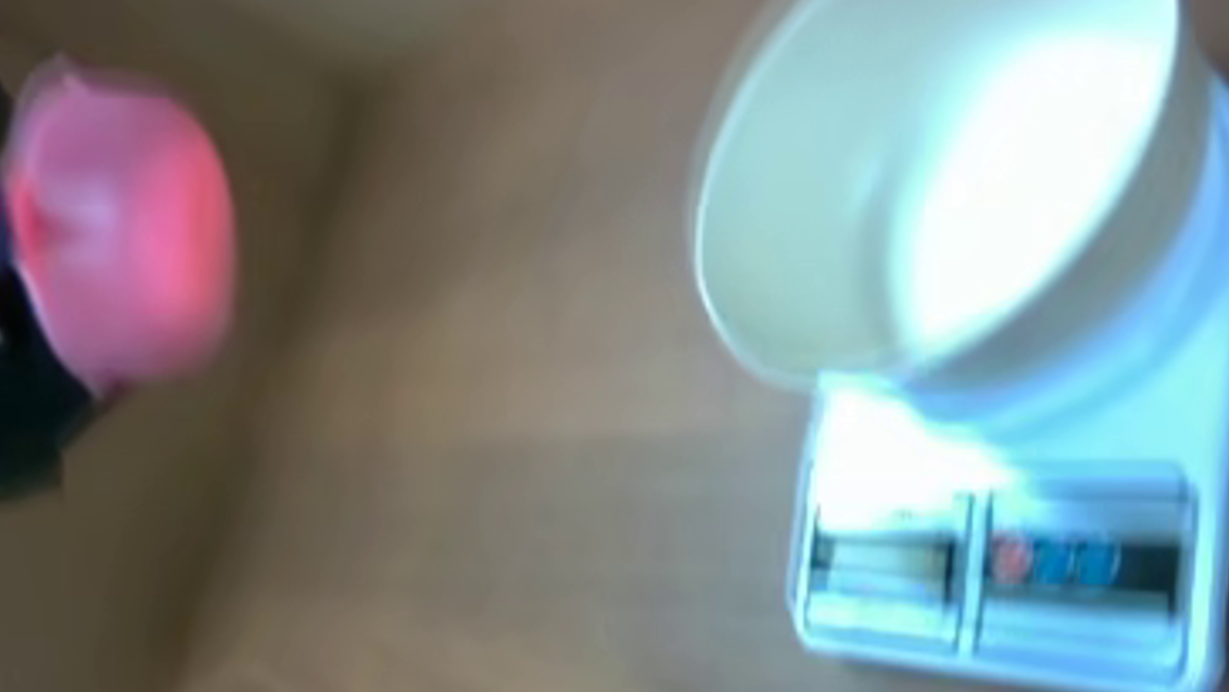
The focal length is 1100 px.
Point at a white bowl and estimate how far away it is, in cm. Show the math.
Position in the image: (957, 133)
Edges: (710, 133), (1203, 133)
Size in the image = 1203 - 710 = 493 px
Physical size ~ 16.3 cm
Distance = focal length * physical size / size in the image = 1100 * 16.3 / 493 = 36.4 cm
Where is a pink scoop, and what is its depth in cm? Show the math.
Position in the image: (109, 163)
Edges: (97, 77), (150, 380)
Size in the image = sqrt((150 - 97)**2 + (380 - 77)**2) = 308 px
Physical size ~ 7.6 cm
Distance = focal length * physical size / size in the image = 1100 * 7.6 / 308 = 27.1 cm
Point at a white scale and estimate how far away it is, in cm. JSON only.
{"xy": [1017, 511], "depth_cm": 35.5}
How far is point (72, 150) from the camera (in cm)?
26.1
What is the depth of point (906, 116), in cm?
39.9
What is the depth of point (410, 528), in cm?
71.4
